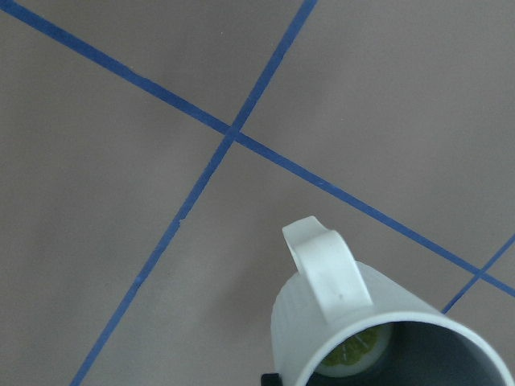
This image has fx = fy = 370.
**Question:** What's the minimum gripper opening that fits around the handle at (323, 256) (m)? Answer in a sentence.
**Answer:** To grasp the handle at (323, 256), the gripper must open about 0.022 m.

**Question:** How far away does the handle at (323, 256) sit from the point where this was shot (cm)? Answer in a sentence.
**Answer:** Looking through the camera, the handle at (323, 256) is about 15.6 cm away.

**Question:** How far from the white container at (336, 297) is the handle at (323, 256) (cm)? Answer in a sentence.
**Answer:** Measured in 3D, the distance from the handle at (323, 256) to the white container at (336, 297) is 1.7 cm.

